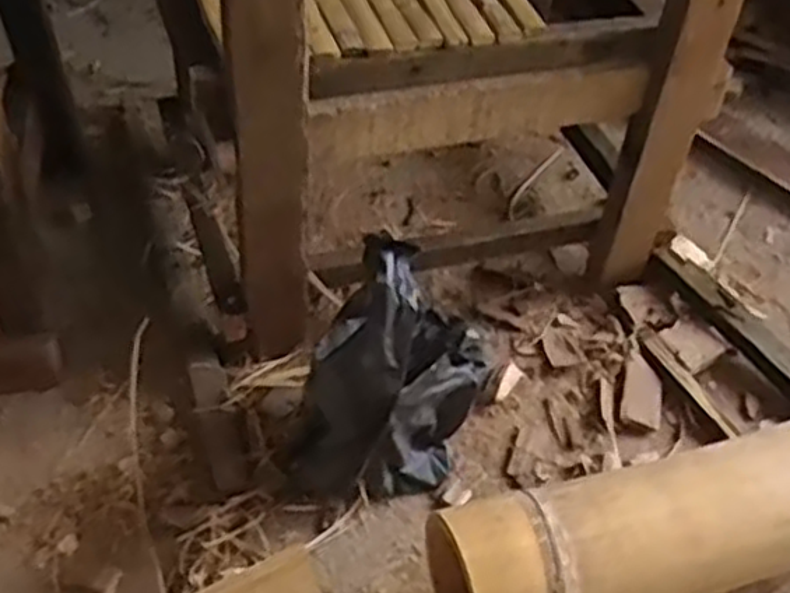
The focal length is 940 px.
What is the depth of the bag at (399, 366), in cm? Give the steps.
Endpoints: (417, 247), (313, 499)
Physical span ~ 23.1 cm
Span in the image = sqrt((417 - 313)**2 + (499 - 247)**2) = 273 px
Distance = focal length * physical span / span in the image = 940 * 23.1 / 273 = 79.5 cm
